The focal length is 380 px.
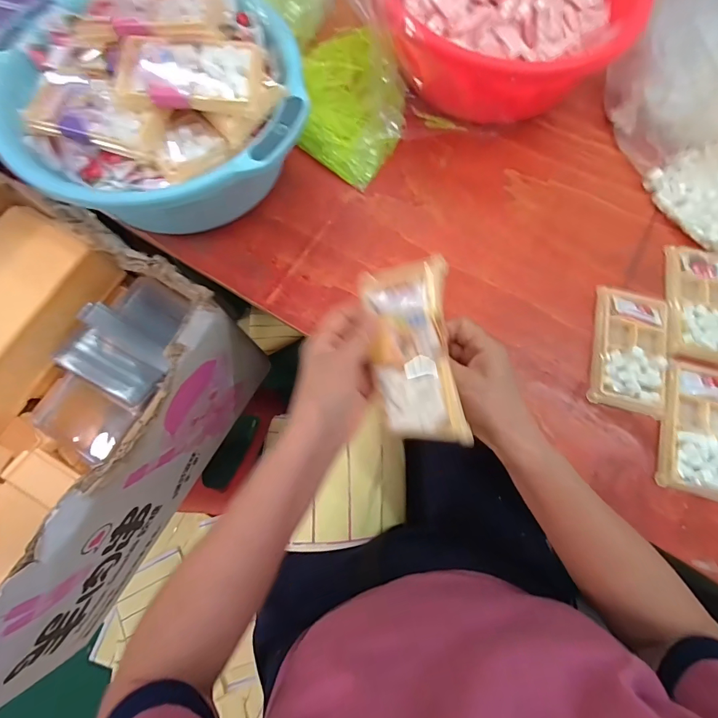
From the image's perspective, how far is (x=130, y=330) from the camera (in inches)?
20.31

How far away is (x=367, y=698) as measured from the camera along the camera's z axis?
22.0 cm

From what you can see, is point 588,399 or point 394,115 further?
point 394,115

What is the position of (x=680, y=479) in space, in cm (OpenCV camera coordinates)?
(32.4, 12.0, 37.9)

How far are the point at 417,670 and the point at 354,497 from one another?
8.18 inches

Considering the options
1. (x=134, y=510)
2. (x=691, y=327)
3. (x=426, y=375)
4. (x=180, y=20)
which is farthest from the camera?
(x=134, y=510)

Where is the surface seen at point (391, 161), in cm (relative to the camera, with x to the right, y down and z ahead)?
(4.3, -25.5, 48.3)

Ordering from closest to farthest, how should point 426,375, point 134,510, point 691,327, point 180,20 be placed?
point 426,375 → point 180,20 → point 691,327 → point 134,510

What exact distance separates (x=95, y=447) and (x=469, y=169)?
60.4cm

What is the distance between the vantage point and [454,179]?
483 mm

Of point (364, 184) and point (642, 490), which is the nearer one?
point (642, 490)

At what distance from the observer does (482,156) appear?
0.493 meters

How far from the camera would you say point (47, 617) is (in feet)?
1.429

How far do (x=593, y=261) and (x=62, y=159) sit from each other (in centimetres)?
60.6

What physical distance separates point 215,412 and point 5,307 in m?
0.276

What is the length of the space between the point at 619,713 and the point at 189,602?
0.896ft

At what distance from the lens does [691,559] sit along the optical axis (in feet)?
1.211

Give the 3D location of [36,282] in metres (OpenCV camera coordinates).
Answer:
(-0.391, -0.095, 0.474)

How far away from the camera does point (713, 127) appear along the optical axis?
0.438m

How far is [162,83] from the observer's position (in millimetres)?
355

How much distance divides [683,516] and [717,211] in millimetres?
353

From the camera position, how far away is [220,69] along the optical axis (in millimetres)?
358

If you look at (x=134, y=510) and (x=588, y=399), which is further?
(x=134, y=510)
